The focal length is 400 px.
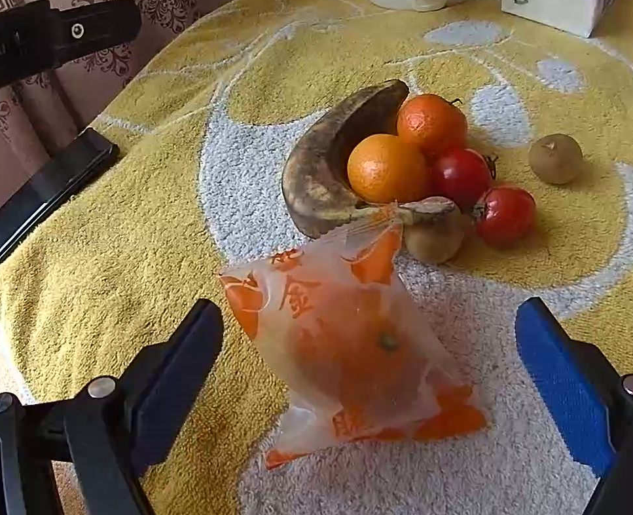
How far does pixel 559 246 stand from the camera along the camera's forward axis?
0.16 meters

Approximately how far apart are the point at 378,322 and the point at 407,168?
0.08m

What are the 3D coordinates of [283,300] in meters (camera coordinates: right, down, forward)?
(-0.010, 0.013, 0.125)

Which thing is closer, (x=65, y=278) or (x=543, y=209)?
(x=543, y=209)

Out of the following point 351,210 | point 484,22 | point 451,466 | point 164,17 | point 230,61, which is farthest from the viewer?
point 164,17

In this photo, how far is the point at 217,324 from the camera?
0.12m

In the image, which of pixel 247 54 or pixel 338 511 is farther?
pixel 247 54

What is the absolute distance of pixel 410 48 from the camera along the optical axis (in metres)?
0.27

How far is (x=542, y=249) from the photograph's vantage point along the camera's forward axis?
16.1cm

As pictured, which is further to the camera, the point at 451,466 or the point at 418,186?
the point at 418,186

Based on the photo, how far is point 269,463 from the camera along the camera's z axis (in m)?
0.14

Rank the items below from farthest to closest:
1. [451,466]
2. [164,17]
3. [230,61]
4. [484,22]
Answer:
1. [164,17]
2. [230,61]
3. [484,22]
4. [451,466]

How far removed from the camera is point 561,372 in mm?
81

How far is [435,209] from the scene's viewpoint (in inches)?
5.98

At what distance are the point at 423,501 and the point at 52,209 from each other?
0.30 meters

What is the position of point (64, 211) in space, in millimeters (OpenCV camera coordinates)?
(-188, -26, 255)

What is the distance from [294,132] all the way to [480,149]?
11.9 centimetres

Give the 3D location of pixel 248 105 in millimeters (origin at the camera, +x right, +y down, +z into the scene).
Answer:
(-52, -109, 276)

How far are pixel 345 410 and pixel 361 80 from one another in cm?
22.3

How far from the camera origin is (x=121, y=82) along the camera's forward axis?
19.04 inches

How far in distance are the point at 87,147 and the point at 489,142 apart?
30.8 cm

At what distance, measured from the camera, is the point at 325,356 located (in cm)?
11.7

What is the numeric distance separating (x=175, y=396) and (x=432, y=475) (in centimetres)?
9.2
